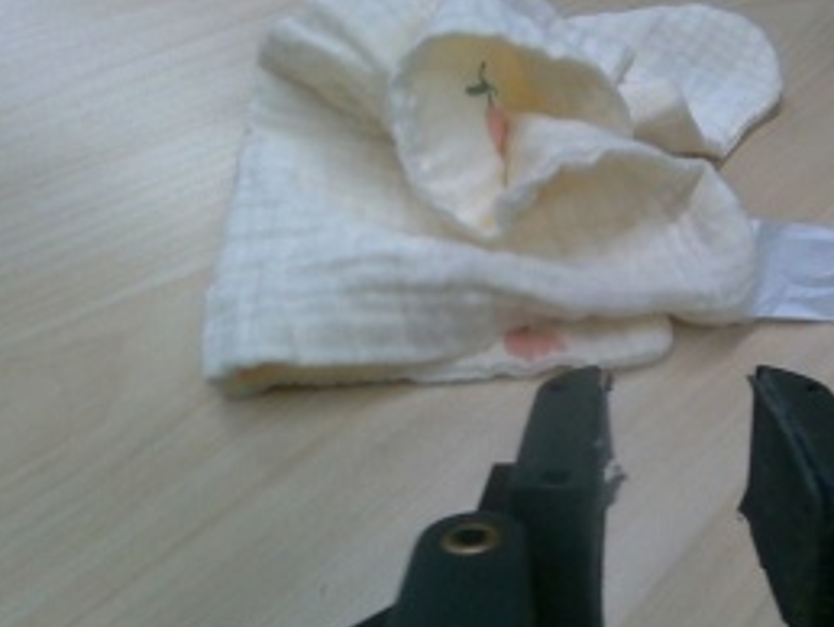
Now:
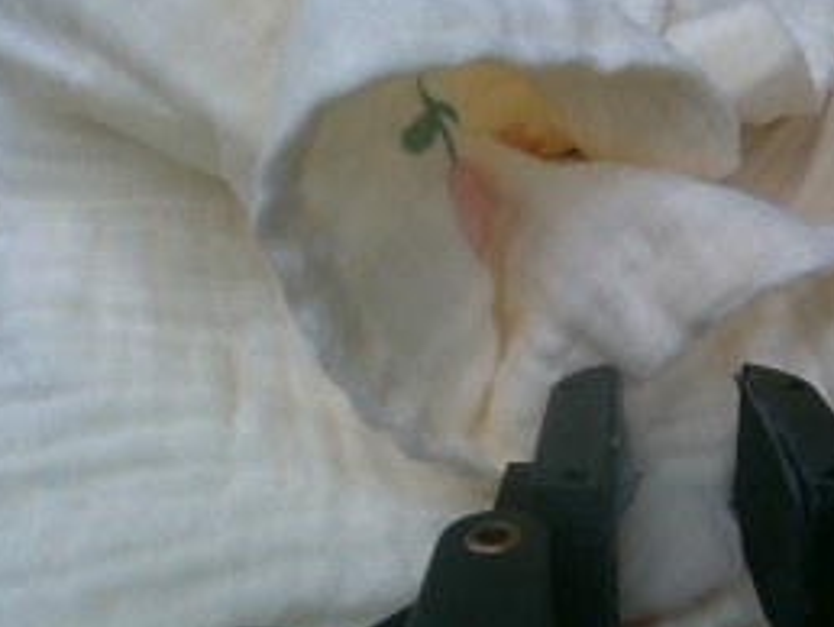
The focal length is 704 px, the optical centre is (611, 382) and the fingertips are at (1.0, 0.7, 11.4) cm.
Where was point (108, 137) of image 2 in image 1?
[319, 104]
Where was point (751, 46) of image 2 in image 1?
[657, 95]
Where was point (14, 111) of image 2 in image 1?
[274, 87]
